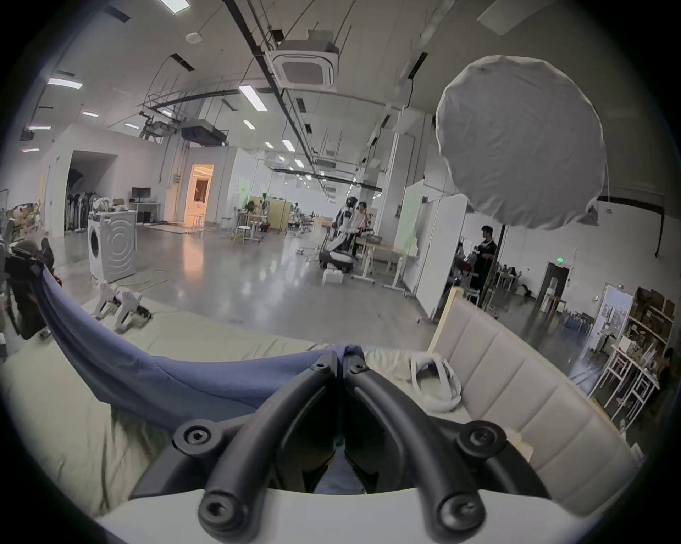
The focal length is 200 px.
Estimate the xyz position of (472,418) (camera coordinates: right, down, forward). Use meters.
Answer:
(0.501, 0.552, 0.522)

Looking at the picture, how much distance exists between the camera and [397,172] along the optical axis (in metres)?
5.301

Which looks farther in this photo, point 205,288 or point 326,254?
point 326,254

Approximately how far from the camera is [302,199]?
665.7 cm

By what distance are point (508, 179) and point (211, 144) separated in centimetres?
794.8

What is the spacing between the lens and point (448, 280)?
2.347m

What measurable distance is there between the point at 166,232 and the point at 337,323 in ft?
19.172

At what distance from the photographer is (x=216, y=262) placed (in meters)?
3.150

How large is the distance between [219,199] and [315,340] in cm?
634.1

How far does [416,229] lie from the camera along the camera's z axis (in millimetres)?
3824

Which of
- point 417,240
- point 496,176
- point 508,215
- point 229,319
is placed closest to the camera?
point 496,176

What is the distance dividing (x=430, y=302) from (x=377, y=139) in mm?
5730

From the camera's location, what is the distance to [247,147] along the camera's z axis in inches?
239.43

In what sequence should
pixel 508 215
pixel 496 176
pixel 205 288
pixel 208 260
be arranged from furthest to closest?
pixel 208 260
pixel 205 288
pixel 508 215
pixel 496 176

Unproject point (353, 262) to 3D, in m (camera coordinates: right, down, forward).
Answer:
(0.256, -0.195, 4.029)

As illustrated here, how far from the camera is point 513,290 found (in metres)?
6.169

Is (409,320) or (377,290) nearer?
(409,320)

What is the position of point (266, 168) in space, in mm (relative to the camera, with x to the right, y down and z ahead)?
(-2801, -3950, 6670)

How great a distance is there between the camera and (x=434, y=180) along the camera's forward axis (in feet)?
18.277

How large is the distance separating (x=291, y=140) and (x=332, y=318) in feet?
21.890

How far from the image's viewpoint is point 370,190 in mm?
6708

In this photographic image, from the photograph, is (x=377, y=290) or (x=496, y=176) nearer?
(x=496, y=176)

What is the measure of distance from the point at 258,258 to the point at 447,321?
3.807 meters
